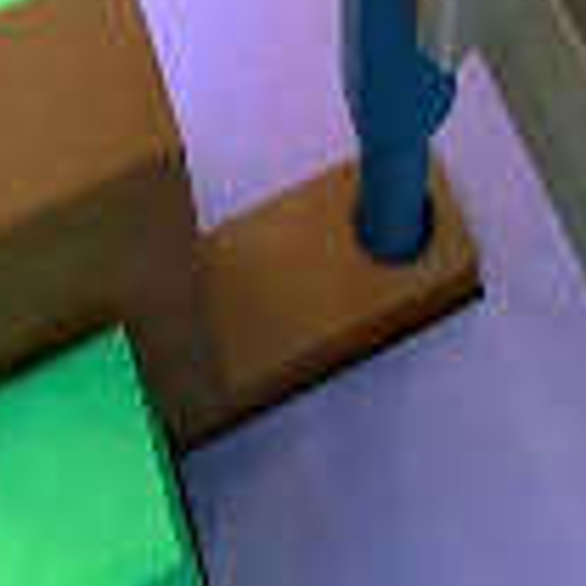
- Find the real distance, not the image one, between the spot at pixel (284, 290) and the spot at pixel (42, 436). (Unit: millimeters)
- around 70 millimeters
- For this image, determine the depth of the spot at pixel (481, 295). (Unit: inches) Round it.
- around 8 inches
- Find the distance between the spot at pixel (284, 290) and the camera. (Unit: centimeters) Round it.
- around 20 centimeters
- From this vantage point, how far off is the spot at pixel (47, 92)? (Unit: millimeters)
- around 131 millimeters
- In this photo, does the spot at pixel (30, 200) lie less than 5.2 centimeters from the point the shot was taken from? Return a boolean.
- false
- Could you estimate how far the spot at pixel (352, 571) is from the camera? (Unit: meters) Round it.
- around 0.18 meters
